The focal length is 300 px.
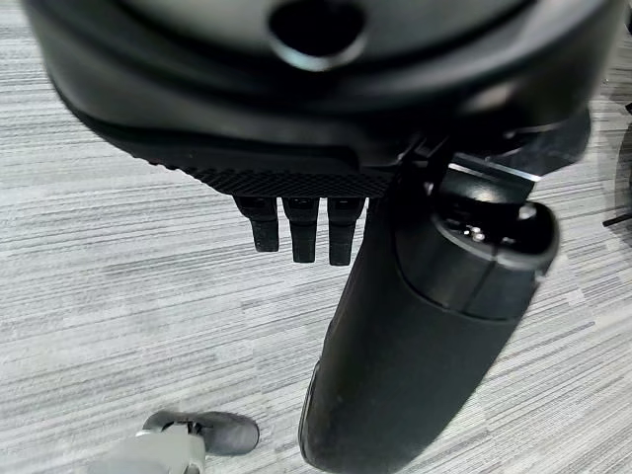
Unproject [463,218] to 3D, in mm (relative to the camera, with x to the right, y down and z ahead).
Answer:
(28, -6, 62)

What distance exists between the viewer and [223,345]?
1.792ft

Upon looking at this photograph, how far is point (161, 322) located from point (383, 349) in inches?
21.96

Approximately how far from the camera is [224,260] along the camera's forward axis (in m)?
0.568

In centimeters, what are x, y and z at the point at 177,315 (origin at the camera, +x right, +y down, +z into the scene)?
(-27.2, 12.0, 53.3)

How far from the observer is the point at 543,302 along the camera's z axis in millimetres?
821

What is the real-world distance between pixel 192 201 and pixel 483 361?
59.2 centimetres

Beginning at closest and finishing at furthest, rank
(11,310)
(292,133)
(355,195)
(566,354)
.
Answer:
(292,133), (355,195), (11,310), (566,354)

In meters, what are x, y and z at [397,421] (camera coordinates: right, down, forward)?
(0.019, 0.048, 0.083)

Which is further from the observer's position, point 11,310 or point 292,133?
point 11,310

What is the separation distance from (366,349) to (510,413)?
2.782 ft

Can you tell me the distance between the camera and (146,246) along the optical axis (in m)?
0.535

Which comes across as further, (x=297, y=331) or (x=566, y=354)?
(x=566, y=354)

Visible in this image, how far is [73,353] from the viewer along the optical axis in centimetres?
48.8

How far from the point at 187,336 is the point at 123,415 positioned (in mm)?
154

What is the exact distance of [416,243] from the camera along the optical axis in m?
0.061

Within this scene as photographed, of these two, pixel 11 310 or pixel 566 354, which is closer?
pixel 11 310

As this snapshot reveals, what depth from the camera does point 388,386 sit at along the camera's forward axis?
0.078 meters

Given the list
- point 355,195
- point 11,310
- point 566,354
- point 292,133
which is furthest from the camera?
point 566,354

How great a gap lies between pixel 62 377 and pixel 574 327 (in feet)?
3.923

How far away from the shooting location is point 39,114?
515mm

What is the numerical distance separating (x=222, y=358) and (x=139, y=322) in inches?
6.12

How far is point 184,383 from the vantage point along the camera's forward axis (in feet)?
1.710
